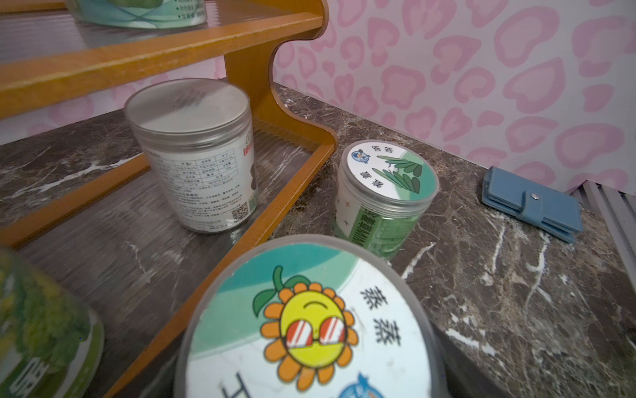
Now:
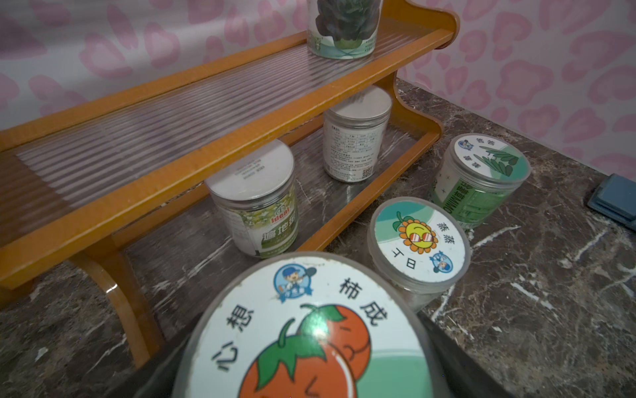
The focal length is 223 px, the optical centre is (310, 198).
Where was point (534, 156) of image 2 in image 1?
[426, 157]
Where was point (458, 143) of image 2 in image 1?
[352, 156]
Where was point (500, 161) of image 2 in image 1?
[403, 172]
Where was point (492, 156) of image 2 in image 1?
[394, 168]
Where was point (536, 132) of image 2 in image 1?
[421, 134]
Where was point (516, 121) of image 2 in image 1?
[403, 124]
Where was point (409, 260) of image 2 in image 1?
out of view
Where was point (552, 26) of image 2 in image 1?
[415, 32]
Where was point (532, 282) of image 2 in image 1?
[465, 319]
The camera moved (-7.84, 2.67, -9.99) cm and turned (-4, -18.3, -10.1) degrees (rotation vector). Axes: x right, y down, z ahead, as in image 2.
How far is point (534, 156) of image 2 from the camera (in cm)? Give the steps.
Same point in image 1: (426, 157)
Lens distortion: small
Corrected for the turn = (426, 157) rotated by (4, 18.3, 10.1) degrees = (551, 162)
Parallax in x = 551 − 534 = 17 px
Pixels from centre = 551 − 310 = 241 px
Depth = (focal length × move right − pixels from centre × move ahead) / parallax = (223 × (-7.84) − 241 × (-9.99)) / 17 = (-1748.32 − (-2407.59)) / 17 = 659.27 / 17 = 38.8 cm
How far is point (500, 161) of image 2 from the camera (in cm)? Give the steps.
Same point in image 1: (403, 172)
Lens distortion: small
Corrected for the turn = (403, 172) rotated by (4, 18.3, 10.1) degrees = (510, 176)
Parallax in y = 176 − 161 = 15 px
Pixels from centre = 176 − 198 = -22 px
Depth = (focal length × move down − pixels from centre × move ahead) / parallax = (223 × 2.67 − (-22) × (-9.99)) / 15 = (595.41 − 219.78) / 15 = 375.63 / 15 = 25.0 cm
